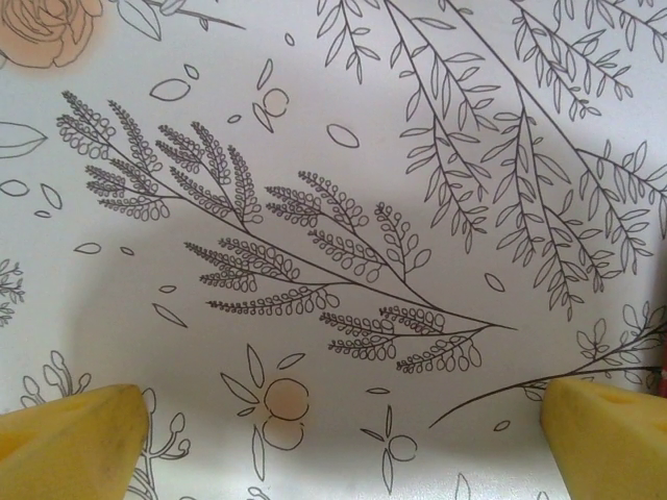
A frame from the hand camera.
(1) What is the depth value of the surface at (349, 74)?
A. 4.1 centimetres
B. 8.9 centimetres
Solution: B
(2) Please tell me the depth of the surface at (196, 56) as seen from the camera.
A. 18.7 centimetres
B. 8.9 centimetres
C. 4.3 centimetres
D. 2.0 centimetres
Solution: B
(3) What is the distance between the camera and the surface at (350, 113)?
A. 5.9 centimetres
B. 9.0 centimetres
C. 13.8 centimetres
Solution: B
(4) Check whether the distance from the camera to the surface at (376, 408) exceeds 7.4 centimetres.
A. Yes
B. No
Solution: A
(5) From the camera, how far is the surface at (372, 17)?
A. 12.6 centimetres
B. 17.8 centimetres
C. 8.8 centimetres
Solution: C
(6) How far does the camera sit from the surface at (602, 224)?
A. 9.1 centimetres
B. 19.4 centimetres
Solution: A
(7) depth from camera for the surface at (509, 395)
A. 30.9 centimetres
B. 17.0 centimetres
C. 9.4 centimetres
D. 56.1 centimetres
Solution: C
